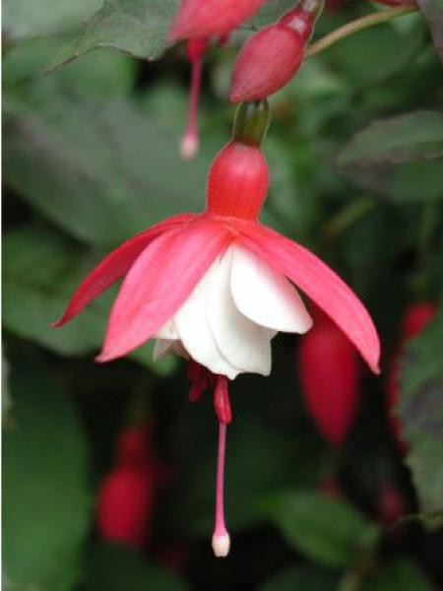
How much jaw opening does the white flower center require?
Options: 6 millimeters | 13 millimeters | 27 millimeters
27 millimeters
